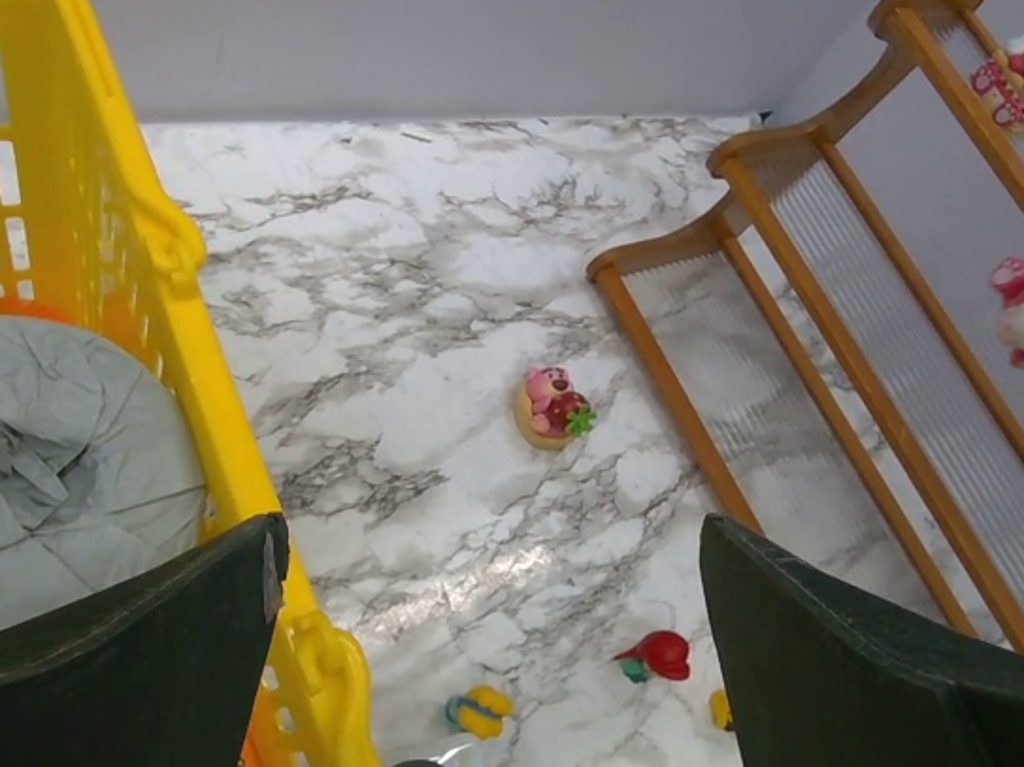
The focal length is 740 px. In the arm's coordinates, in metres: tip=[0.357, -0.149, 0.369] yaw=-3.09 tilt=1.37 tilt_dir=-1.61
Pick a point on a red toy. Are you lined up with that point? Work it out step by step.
Red toy: at (660, 654)
Spot straight below the gripper: (281, 719)
Offset right in the picture ≈ 0.239 m
Offset up in the picture ≈ 0.047 m
Picture right, in the arm's axes = (cos(yaw), sin(yaw)) = (cos(-3.09), sin(-3.09)) = (-0.999, -0.052)
Picture up, in the arm's axes = (-sin(yaw), cos(yaw)) = (0.052, -0.999)
Move = offset right × picture right + offset up × picture up = 0.239 × (-0.999, -0.052) + 0.047 × (0.052, -0.999) = (-0.236, -0.059) m
Goal = tip + move = (0.357, -0.149) + (-0.236, -0.059) = (0.121, -0.208) m
Distance to move = √((-0.236)² + (-0.059)²) = 0.243 m
Lined up (within 0.02 m)? 0.243 ≥ 0.02, so no
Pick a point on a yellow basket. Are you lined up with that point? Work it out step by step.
Yellow basket: at (53, 212)
Spot straight below the gripper: (281, 719)
Offset right in the picture ≈ -0.159 m
Offset up in the picture ≈ 0.220 m
Picture right, in the arm's axes = (cos(yaw), sin(yaw)) = (cos(-3.09), sin(-3.09)) = (-0.999, -0.052)
Picture up, in the arm's axes = (-sin(yaw), cos(yaw)) = (0.052, -0.999)
Move = offset right × picture right + offset up × picture up = -0.159 × (-0.999, -0.052) + 0.220 × (0.052, -0.999) = (0.170, -0.212) m
Goal = tip + move = (0.357, -0.149) + (0.170, -0.212) = (0.527, -0.361) m
Distance to move = √(0.170² + (-0.212)²) = 0.272 m
Lined up (within 0.02 m)? 0.272 ≥ 0.02, so no
